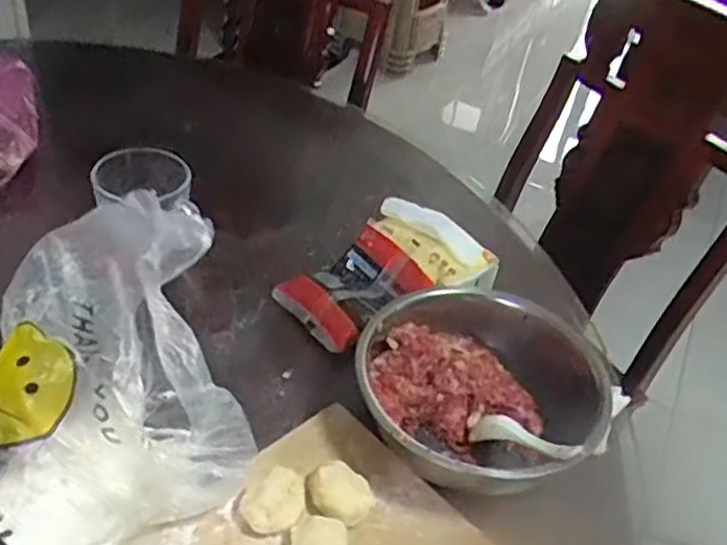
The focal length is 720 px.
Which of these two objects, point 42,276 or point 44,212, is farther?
point 44,212

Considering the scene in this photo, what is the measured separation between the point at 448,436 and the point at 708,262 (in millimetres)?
656

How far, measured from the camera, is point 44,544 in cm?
54.7

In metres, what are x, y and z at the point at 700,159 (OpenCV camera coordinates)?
(0.491, -0.165, 1.051)

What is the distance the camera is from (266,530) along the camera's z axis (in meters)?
0.560

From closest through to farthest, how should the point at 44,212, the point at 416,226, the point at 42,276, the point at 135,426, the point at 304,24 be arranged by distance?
the point at 135,426, the point at 42,276, the point at 416,226, the point at 44,212, the point at 304,24

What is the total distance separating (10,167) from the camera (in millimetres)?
876

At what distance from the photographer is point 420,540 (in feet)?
1.924

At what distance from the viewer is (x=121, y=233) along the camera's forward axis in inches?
26.07

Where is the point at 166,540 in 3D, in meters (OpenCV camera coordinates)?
(-0.152, 0.207, 0.558)

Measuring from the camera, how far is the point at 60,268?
24.60 inches

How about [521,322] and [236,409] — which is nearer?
[236,409]

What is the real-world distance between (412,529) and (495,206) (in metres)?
0.552

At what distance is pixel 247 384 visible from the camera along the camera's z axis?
71.5cm

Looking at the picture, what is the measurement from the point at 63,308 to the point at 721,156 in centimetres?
93.5

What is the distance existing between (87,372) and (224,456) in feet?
0.417

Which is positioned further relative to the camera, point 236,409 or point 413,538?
point 236,409

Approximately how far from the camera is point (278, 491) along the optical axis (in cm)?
56.4

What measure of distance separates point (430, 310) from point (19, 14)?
1.457 m

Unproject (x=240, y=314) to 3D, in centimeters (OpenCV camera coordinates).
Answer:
(-13.6, 4.7, 79.9)

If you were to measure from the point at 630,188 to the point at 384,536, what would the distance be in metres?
0.860

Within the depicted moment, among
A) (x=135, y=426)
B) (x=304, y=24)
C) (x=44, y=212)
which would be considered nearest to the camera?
(x=135, y=426)

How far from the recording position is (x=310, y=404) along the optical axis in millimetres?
696
